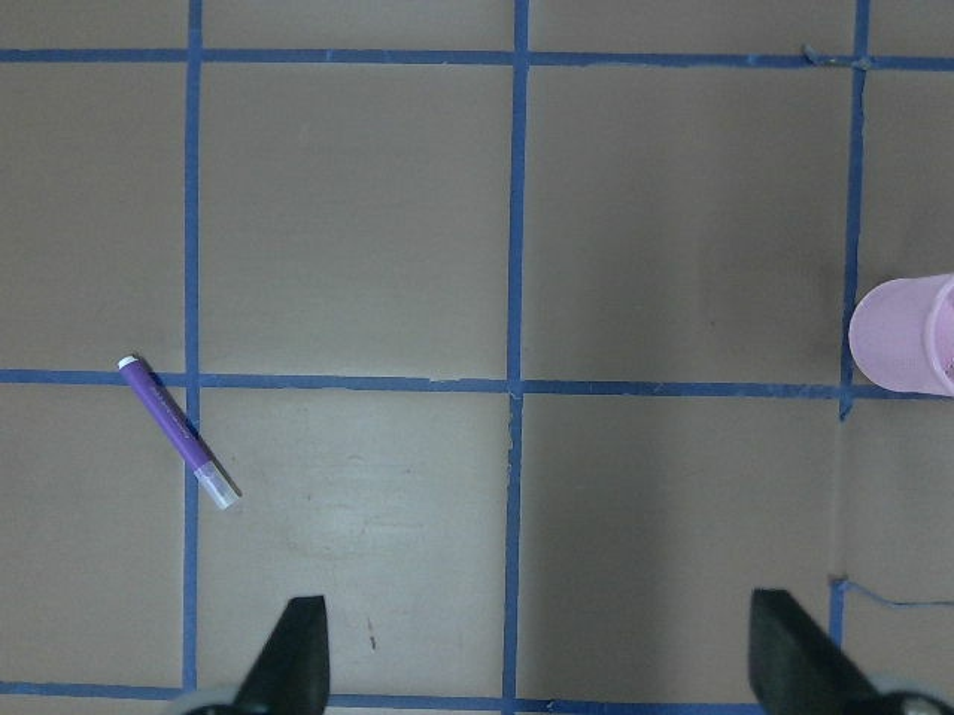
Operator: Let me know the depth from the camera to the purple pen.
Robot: 515 mm.
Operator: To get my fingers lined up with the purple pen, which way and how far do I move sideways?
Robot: Left: 246 mm.
